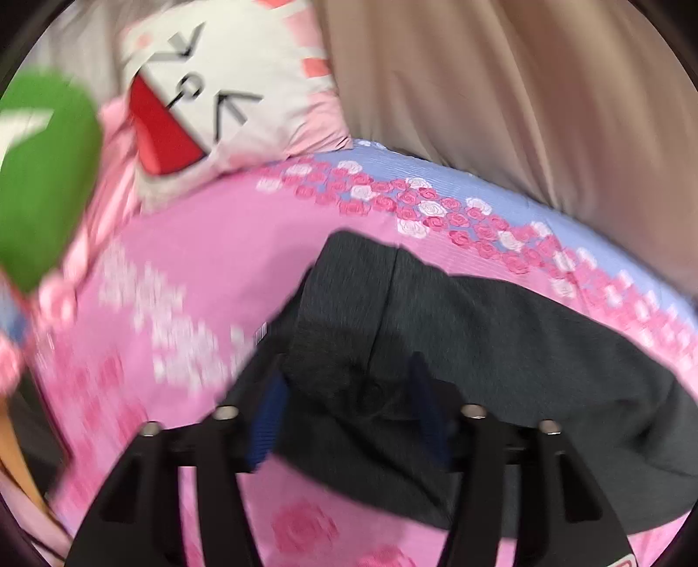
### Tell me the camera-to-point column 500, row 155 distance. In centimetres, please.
around 33.6 centimetres

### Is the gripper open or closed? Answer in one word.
Open

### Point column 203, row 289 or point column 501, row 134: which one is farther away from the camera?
point column 501, row 134

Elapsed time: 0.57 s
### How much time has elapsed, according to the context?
0.57 s

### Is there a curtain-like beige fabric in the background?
Yes, there is.

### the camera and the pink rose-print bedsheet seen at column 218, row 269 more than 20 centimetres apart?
yes

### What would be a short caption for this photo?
Robot gripper over dark clothing on a bed

